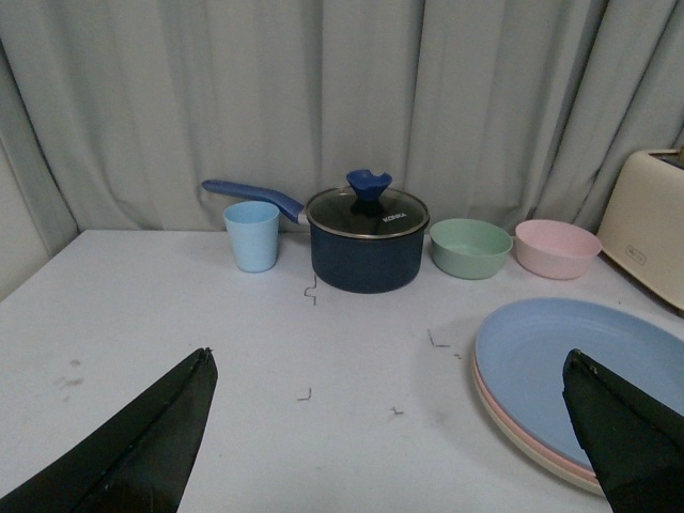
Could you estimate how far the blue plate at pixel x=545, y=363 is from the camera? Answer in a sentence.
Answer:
The blue plate at pixel x=545, y=363 lies at roughly 44.9 centimetres from the camera.
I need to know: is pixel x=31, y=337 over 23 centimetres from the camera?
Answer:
yep
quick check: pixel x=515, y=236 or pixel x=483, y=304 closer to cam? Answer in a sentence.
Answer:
Looking at pixel x=515, y=236 and pixel x=483, y=304, the camera sits closer to pixel x=483, y=304.
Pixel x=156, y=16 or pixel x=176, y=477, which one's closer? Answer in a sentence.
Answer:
Of pixel x=156, y=16 and pixel x=176, y=477, the one nearer the lens is pixel x=176, y=477.
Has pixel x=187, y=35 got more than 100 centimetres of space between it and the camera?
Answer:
nope
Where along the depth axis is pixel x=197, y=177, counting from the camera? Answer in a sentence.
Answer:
The estimated depth of pixel x=197, y=177 from the camera is 64.3 centimetres.
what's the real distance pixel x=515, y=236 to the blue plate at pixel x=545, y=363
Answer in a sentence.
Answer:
Going straight from pixel x=515, y=236 to the blue plate at pixel x=545, y=363 covers 30.0 centimetres.
